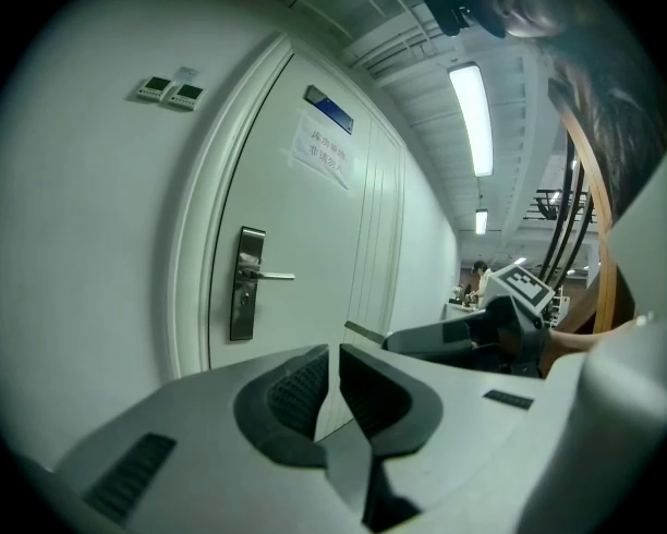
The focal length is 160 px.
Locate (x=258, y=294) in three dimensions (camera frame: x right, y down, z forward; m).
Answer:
(-0.222, 0.083, 0.461)

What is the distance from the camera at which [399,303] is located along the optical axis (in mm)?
1167

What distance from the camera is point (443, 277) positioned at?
221.8 cm

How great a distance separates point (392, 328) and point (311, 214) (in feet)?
3.28

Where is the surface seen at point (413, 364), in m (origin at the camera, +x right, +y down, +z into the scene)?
(0.041, 0.050, 0.073)

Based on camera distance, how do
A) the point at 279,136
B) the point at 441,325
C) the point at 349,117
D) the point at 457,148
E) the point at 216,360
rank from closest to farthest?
1. the point at 441,325
2. the point at 216,360
3. the point at 279,136
4. the point at 349,117
5. the point at 457,148

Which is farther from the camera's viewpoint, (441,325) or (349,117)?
(349,117)

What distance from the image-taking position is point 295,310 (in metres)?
0.56

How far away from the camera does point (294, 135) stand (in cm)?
48.2

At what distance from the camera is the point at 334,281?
0.67m

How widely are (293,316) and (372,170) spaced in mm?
809

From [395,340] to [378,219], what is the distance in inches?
32.02

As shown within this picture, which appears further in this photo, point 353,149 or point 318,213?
point 353,149

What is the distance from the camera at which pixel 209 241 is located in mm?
359

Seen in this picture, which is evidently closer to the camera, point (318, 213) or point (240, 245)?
point (240, 245)

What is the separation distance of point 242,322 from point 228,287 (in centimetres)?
10.9

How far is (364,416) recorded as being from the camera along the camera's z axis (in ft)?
0.25

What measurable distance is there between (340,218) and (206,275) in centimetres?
52.1

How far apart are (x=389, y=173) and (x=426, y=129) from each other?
1022 millimetres

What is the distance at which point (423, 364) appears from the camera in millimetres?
71

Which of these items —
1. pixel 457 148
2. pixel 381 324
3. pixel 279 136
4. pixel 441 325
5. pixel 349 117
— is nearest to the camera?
pixel 441 325

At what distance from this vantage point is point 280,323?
517 mm

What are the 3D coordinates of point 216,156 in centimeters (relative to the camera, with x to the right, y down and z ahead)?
(-30.3, -28.8, 32.4)
